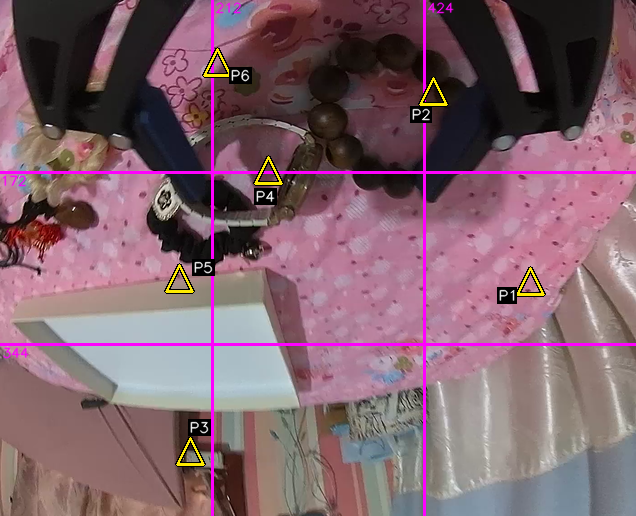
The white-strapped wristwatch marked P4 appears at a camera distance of 0.15 meters.
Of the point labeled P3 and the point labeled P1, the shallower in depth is the point labeled P1.
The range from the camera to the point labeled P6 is 0.10 meters.
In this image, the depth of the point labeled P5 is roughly 0.20 meters.
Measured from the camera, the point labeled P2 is 0.12 meters away.
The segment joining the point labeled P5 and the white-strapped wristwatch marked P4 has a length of 0.11 meters.
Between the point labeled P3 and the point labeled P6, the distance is 1.13 meters.
